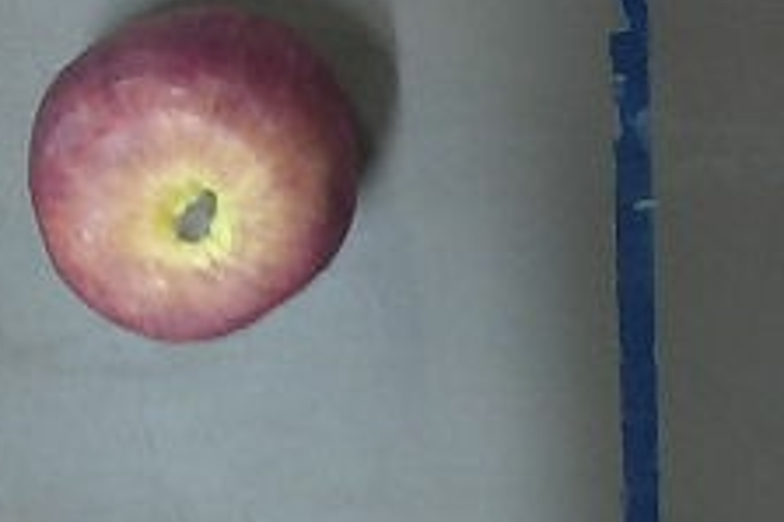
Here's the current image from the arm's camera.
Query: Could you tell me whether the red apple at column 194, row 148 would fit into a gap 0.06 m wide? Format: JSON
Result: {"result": false}
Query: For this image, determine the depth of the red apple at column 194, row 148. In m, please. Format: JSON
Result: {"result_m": 0.349}
